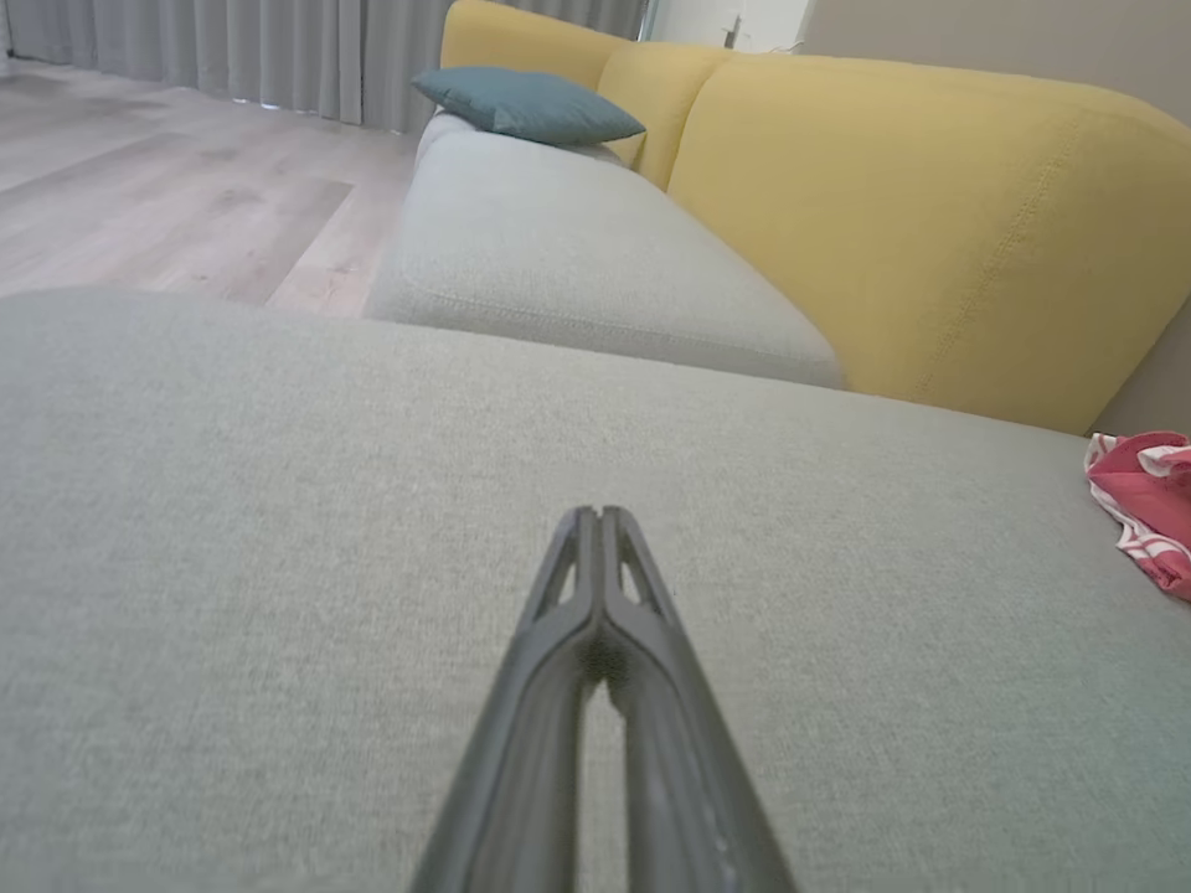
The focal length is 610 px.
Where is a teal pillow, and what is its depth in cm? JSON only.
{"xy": [536, 107], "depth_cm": 151.1}
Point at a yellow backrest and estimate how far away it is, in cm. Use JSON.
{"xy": [972, 212], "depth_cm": 63.3}
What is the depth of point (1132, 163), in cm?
56.9
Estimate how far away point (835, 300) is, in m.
0.830
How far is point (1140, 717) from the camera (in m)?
0.262
